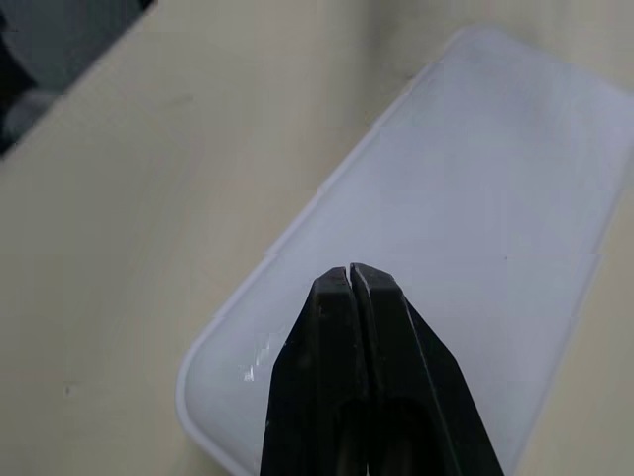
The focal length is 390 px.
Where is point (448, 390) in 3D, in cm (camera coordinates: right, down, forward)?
(2.1, 2.4, 6.1)

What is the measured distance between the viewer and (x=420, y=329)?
0.071 metres

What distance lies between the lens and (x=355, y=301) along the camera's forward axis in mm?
77

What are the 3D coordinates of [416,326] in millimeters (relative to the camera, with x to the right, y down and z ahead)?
(19, 16, 71)

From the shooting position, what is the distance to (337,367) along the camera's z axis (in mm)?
61

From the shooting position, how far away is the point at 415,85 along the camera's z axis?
208 mm

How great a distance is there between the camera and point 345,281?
0.277 feet

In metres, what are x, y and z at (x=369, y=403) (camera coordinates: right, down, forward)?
(0.009, 0.025, 0.059)

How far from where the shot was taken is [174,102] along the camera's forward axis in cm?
18.9

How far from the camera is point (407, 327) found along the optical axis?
68 millimetres

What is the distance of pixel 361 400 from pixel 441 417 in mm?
12

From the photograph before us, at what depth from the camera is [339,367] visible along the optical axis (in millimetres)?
61

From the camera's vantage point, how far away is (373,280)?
8.1cm
